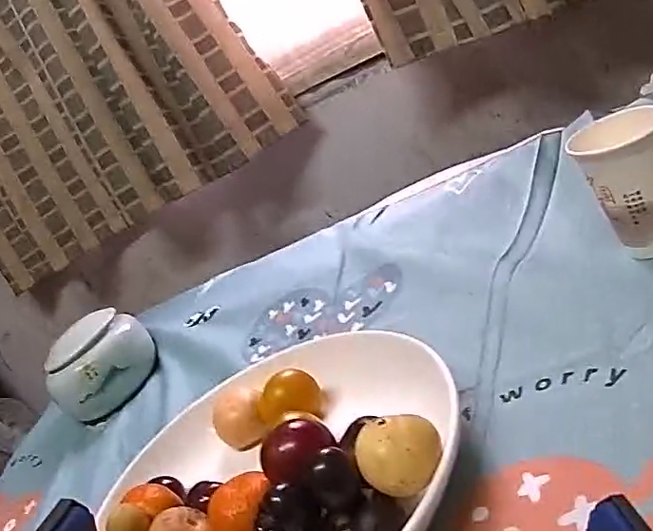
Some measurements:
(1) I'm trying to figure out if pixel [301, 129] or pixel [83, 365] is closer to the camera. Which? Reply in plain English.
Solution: Between pixel [301, 129] and pixel [83, 365], the lens is nearest to pixel [83, 365].
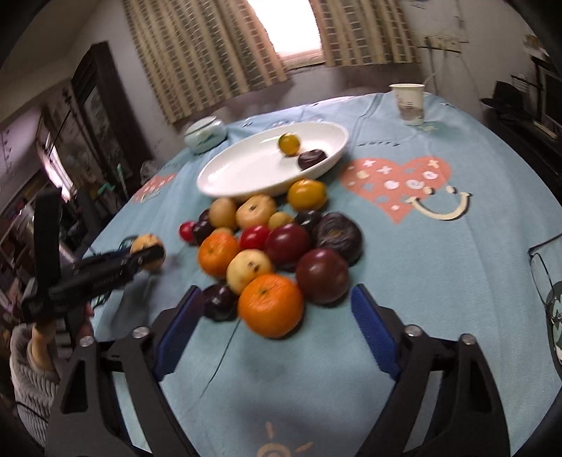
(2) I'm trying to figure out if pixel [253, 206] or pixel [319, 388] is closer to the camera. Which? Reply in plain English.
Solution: Between pixel [253, 206] and pixel [319, 388], the lens is nearest to pixel [319, 388].
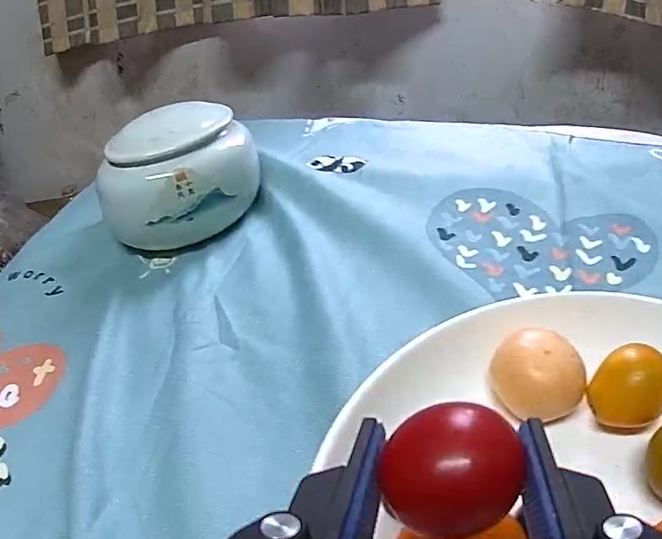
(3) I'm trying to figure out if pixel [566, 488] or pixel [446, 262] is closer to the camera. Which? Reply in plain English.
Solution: Between pixel [566, 488] and pixel [446, 262], the lens is nearest to pixel [566, 488].
